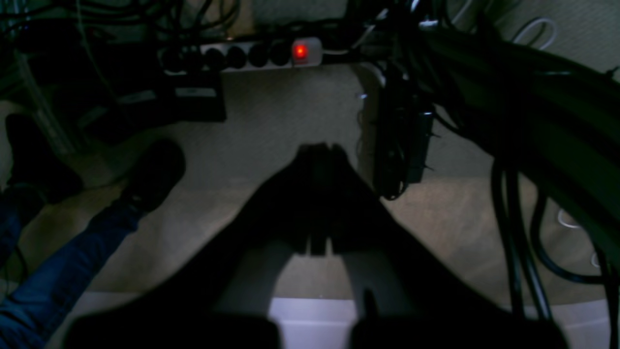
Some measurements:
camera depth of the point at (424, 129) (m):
0.568
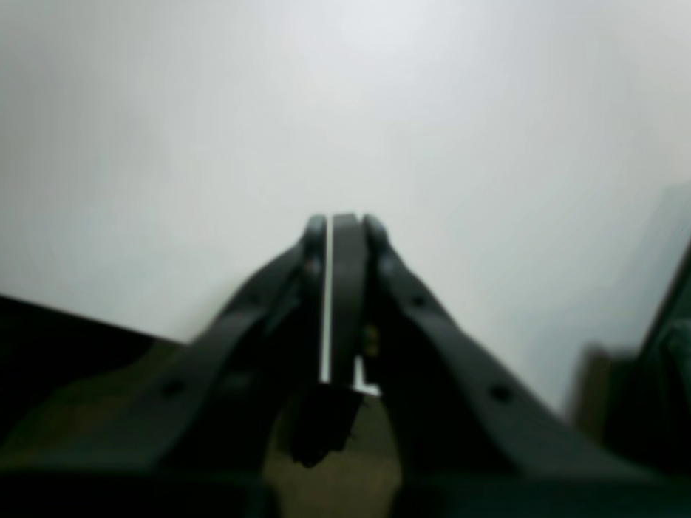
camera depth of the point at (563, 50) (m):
0.167
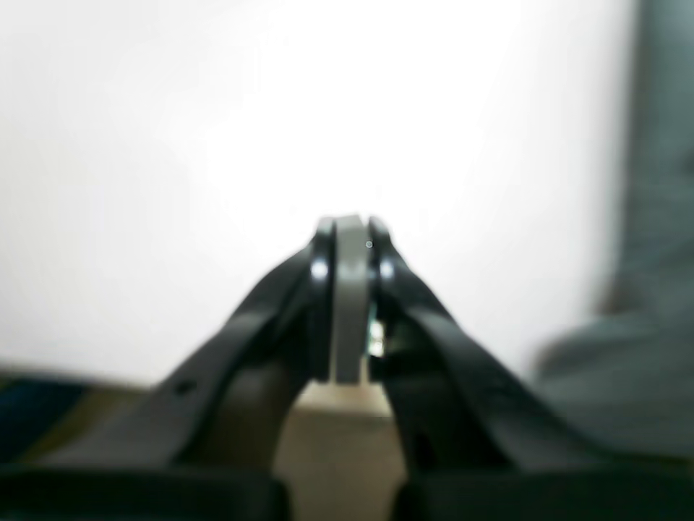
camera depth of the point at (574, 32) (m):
0.136
